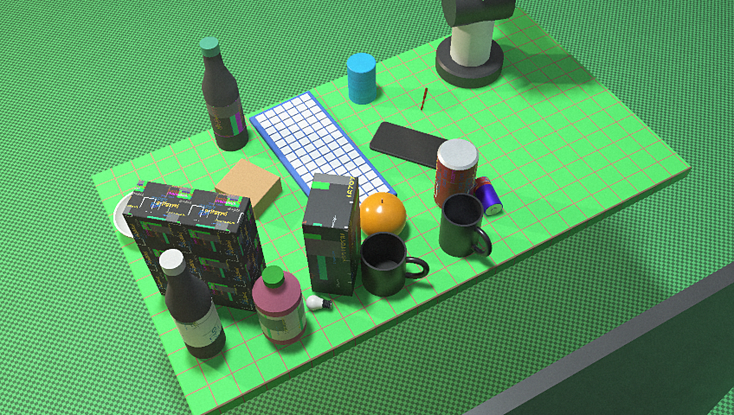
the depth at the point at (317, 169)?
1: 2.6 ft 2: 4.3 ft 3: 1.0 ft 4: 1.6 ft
2
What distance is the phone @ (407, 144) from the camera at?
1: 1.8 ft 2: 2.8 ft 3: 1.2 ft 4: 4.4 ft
4
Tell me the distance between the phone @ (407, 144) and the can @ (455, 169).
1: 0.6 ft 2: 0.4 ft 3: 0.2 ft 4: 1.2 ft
1
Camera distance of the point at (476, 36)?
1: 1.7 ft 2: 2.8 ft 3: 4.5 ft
3
